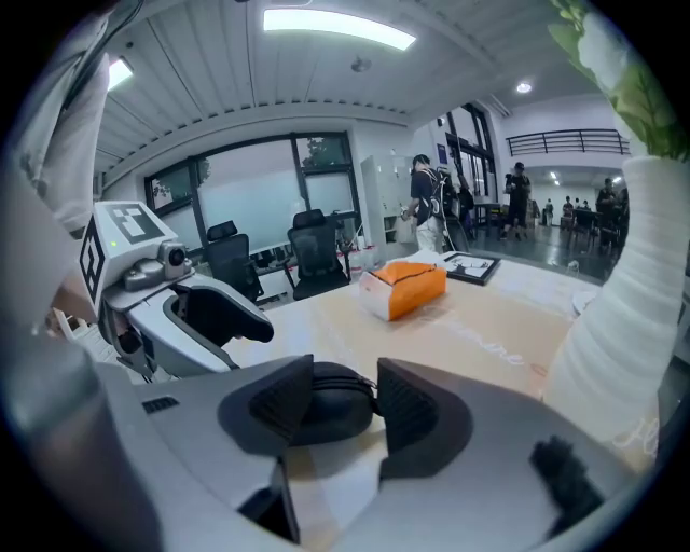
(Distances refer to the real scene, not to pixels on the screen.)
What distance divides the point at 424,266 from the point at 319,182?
2.711m

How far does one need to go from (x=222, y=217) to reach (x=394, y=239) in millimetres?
2670

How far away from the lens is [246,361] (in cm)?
21.3

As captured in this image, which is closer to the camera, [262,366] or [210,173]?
[262,366]

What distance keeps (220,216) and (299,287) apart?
1.876m

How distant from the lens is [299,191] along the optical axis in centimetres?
236.2

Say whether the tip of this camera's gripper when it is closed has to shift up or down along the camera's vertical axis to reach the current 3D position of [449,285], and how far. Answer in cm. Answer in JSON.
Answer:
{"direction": "up", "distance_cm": 3.4}

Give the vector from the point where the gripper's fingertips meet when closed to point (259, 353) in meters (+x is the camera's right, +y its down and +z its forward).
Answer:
(-0.137, 0.071, 0.124)

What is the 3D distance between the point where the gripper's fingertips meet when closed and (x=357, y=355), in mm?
112

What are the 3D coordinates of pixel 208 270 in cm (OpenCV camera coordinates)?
(-221.2, -10.6, 211.2)

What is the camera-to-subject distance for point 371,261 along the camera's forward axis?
255.6 centimetres

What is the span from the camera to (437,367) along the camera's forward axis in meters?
0.160

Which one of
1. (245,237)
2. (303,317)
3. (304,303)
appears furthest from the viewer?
(245,237)

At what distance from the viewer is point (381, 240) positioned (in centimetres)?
242.4

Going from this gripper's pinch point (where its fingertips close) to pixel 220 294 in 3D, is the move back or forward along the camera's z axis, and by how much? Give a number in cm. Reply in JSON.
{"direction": "forward", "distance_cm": 3.8}

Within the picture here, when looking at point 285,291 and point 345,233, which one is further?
point 345,233

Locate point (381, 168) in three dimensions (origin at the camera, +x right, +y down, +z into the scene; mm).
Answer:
(467, -1530, 2028)

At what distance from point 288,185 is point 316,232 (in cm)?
130.7

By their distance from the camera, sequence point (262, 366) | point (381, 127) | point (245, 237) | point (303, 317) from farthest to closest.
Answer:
point (381, 127)
point (245, 237)
point (303, 317)
point (262, 366)

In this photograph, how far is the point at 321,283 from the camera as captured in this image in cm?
153.3

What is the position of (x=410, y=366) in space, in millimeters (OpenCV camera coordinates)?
(33, 48, 78)

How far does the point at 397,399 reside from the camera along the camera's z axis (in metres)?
0.069

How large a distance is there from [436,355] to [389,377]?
5.40 inches

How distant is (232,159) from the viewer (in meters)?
1.858

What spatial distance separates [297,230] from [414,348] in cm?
167.4

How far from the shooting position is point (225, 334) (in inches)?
5.79

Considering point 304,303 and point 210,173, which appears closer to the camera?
point 304,303
